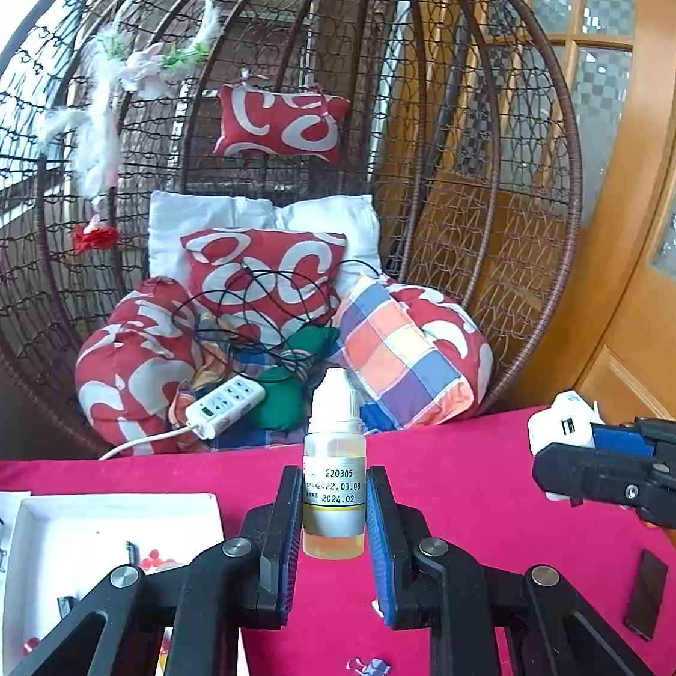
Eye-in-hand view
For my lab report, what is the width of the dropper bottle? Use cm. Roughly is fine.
2 centimeters
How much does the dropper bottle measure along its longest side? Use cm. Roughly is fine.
6 centimeters
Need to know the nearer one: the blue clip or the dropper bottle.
the dropper bottle
